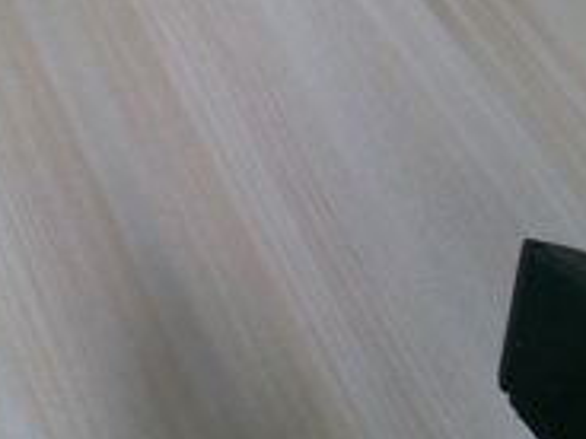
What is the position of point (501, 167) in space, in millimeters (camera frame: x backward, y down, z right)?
(-178, -13, 49)

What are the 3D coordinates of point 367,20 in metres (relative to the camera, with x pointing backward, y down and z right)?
(-0.185, -0.051, 0.018)

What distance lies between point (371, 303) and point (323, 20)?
74 millimetres

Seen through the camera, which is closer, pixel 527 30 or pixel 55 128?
pixel 55 128

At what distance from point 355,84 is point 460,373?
0.07 m

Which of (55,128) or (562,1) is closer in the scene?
(55,128)

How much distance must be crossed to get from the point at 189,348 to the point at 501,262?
0.246ft

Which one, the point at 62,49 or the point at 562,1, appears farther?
the point at 562,1

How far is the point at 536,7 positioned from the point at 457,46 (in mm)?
24

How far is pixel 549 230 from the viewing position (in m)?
0.17

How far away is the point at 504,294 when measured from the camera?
0.556 ft

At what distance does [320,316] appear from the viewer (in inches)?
6.38

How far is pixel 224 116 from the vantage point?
173mm

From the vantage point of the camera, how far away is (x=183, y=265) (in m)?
0.16

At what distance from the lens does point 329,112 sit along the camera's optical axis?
0.578 feet

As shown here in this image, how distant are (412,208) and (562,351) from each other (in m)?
0.08

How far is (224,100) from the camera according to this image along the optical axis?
17.4 cm

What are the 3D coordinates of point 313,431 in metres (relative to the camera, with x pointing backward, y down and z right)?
(-0.155, 0.047, 0.004)

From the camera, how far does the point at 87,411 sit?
14.9 cm

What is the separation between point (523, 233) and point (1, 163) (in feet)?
0.41

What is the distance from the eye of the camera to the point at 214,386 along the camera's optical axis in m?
0.15
